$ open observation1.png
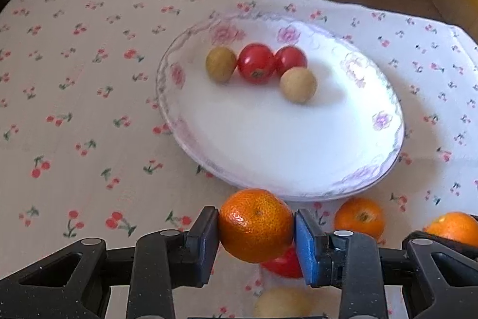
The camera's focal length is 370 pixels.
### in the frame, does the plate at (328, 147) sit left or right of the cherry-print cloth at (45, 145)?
Right.

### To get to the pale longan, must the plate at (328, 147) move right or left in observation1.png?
Left.

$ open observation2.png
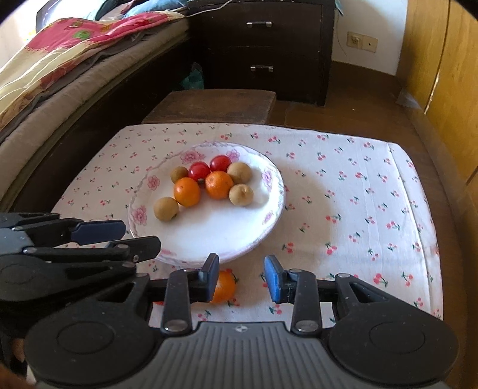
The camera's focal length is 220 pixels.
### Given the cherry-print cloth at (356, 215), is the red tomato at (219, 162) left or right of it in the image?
Left.

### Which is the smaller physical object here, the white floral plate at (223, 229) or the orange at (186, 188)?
The orange.

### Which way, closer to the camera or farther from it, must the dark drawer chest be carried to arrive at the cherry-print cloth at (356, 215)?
Closer.

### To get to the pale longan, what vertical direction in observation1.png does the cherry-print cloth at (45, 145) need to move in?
Up.

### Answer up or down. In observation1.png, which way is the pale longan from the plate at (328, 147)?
Up.

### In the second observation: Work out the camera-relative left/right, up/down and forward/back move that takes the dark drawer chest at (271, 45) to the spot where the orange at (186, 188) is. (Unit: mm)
Left: 184 mm / down: 611 mm / back: 436 mm.

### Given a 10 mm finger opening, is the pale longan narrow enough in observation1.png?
No.

